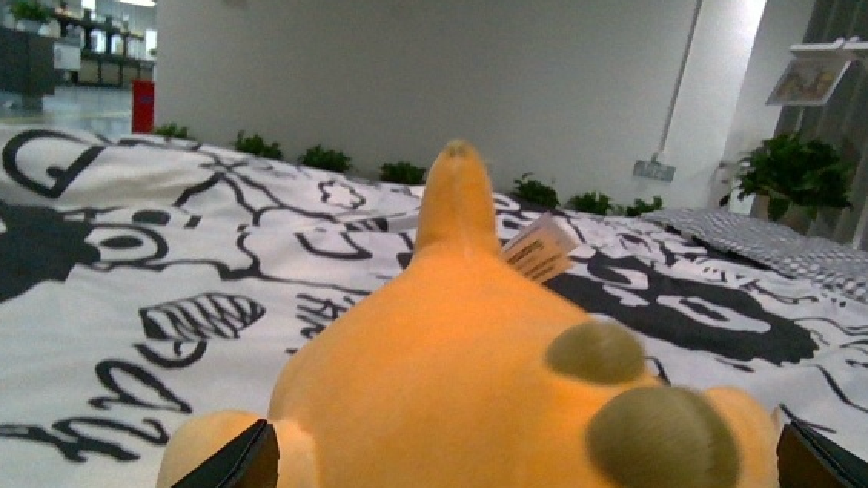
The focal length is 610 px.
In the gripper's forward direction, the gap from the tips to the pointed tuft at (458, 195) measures fifteen centimetres.
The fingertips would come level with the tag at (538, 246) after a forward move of sixteen centimetres.
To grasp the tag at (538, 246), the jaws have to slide right.
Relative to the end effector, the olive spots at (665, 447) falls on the right.
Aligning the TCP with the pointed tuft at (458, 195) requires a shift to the left.
